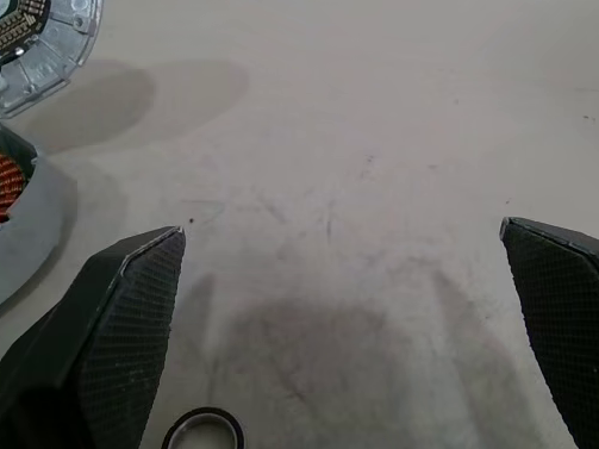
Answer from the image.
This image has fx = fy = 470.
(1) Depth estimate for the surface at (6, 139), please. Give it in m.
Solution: ~0.179m
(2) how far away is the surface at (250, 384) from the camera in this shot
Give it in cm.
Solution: ~13.0cm
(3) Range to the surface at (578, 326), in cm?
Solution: ~7.7cm
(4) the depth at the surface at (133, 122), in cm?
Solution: ~23.0cm
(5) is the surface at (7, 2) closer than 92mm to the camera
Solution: No
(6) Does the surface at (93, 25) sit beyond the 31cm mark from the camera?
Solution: No
